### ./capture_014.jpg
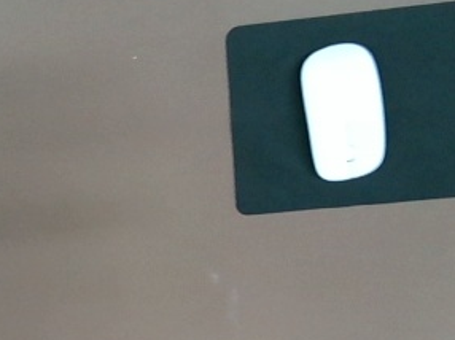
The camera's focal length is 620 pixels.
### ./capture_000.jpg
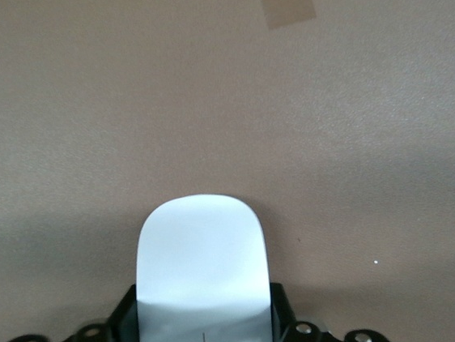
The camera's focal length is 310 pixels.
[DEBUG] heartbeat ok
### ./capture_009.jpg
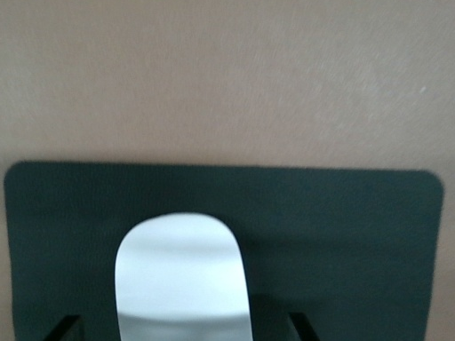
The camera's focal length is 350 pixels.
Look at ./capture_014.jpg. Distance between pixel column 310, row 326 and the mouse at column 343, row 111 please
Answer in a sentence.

distance from pixel column 310, row 326 to the mouse at column 343, row 111 is roughly 21.5 cm

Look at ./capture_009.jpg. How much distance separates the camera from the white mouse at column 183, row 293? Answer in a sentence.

The white mouse at column 183, row 293 has a depth from the camera of 15.2 cm.

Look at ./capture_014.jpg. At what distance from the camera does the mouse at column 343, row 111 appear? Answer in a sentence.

The camera is separated from the mouse at column 343, row 111 by 52.9 cm.

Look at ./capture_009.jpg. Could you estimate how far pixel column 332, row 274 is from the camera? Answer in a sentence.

The estimated depth of pixel column 332, row 274 from the camera is 16.5 cm.

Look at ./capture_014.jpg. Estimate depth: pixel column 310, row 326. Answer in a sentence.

In camera coordinates, pixel column 310, row 326 has a depth of 61.0 cm.

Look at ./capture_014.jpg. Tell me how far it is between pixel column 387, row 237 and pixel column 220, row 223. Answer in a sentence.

Measured point to point, pixel column 387, row 237 and pixel column 220, row 223 are 15.1 cm apart.

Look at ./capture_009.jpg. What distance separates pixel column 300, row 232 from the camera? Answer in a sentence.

The picture puts pixel column 300, row 232 at a depth of 16.2 cm.

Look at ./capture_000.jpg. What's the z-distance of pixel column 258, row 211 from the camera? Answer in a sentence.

The estimated depth of pixel column 258, row 211 from the camera is 14.6 cm.

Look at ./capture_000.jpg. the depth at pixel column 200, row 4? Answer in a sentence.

Judging by eye, pixel column 200, row 4 is 14.8 cm from the camera.

